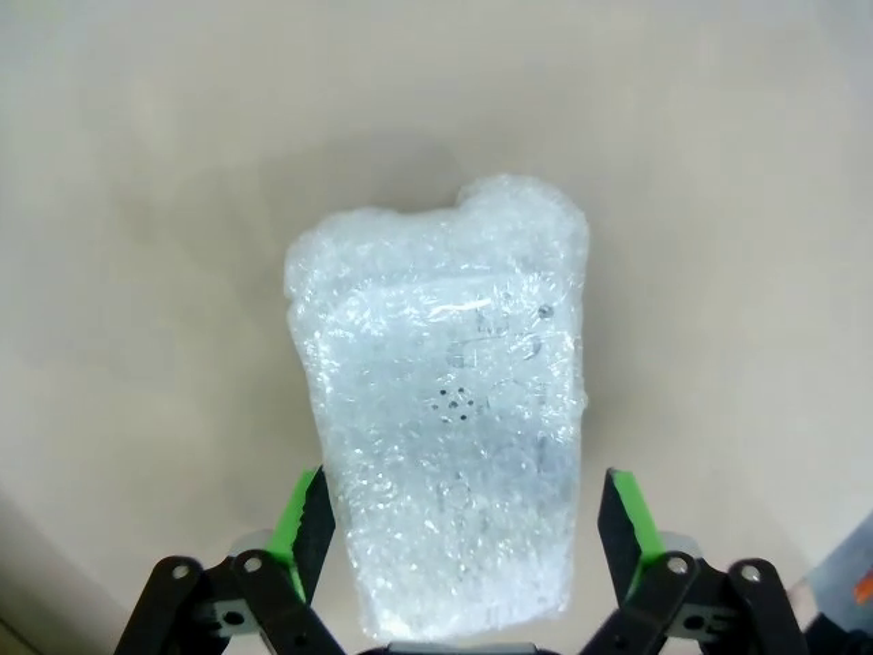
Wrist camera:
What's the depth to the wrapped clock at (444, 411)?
133 millimeters
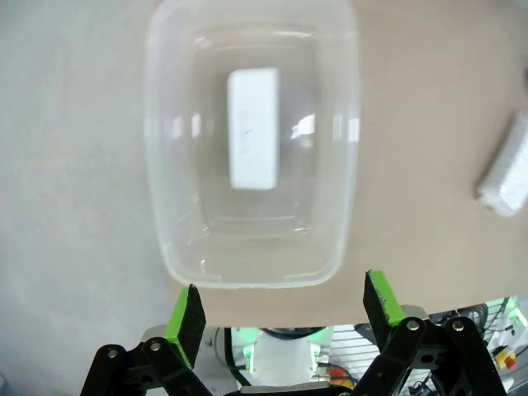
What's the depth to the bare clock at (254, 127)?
320 millimeters
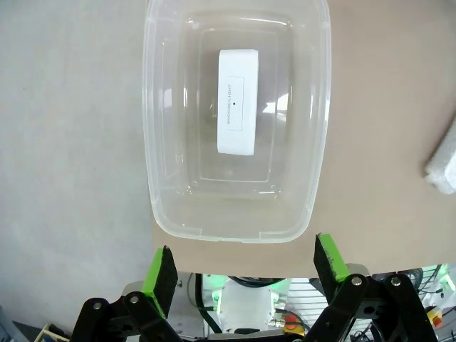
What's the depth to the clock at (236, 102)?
307 millimeters
